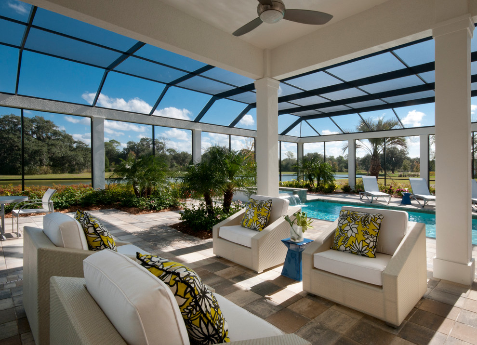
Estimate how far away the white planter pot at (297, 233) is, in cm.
325.6
